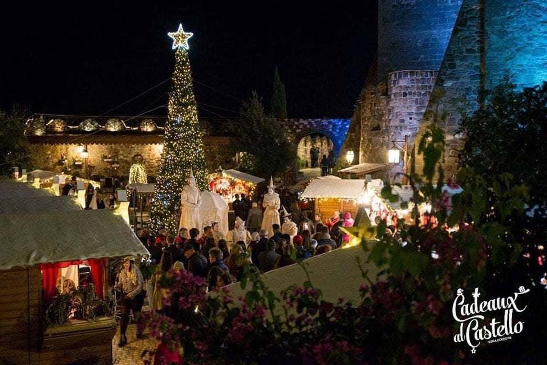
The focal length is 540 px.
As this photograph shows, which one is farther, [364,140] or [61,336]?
[364,140]

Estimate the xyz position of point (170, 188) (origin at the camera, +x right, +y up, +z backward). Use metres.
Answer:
(-3.00, -0.17, -15.77)

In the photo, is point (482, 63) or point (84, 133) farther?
point (84, 133)

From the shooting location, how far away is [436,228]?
251cm

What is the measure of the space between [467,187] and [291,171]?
2319 cm

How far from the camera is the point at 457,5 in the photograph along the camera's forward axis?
58.6 feet

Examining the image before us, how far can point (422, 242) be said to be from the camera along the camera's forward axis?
8.21ft

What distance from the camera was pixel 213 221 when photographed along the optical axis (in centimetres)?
1261

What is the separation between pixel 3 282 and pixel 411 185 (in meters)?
5.05

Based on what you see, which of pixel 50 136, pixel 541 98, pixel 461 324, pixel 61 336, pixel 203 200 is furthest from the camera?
pixel 50 136

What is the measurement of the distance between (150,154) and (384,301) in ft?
84.6

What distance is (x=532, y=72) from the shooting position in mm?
15359

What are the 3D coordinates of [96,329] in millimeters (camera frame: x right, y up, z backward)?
(-2051, -1698, -6277)

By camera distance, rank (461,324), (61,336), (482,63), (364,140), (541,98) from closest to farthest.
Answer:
1. (461,324)
2. (541,98)
3. (61,336)
4. (482,63)
5. (364,140)

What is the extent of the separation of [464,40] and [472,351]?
580 inches

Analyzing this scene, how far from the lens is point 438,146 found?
241cm

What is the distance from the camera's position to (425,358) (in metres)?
2.59

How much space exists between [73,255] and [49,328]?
3.16 ft

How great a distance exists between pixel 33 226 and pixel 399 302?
5173 millimetres

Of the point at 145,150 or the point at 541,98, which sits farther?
the point at 145,150

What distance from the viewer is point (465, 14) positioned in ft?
54.0

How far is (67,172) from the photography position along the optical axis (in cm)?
2612

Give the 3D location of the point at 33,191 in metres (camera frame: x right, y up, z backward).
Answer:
(-4.99, -0.20, -11.28)
